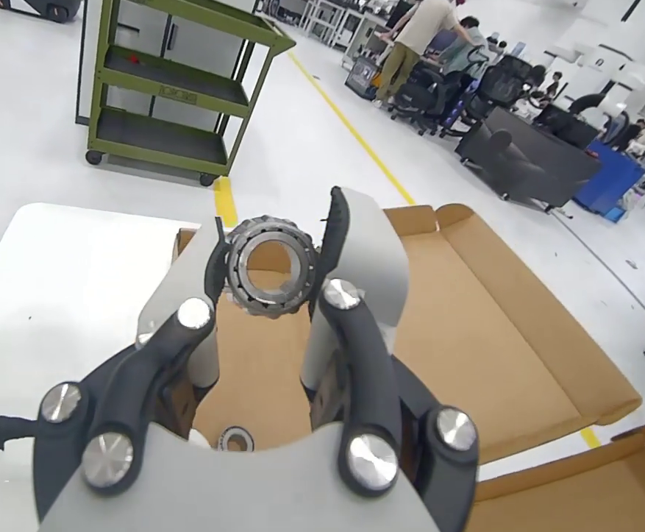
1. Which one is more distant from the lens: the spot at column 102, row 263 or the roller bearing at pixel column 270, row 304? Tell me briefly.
The spot at column 102, row 263 is further.
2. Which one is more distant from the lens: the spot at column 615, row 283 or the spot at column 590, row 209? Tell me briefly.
The spot at column 590, row 209 is further.
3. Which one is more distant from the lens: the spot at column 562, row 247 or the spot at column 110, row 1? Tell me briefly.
The spot at column 562, row 247 is further.
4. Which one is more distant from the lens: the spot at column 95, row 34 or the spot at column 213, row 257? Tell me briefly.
The spot at column 95, row 34 is further.
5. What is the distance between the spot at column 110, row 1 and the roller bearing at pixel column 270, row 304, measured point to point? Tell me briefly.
Straight line: 1333 millimeters.
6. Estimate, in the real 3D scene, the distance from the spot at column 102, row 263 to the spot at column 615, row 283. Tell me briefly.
~3299 millimeters
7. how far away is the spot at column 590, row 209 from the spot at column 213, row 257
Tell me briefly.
The distance is about 4502 millimeters.
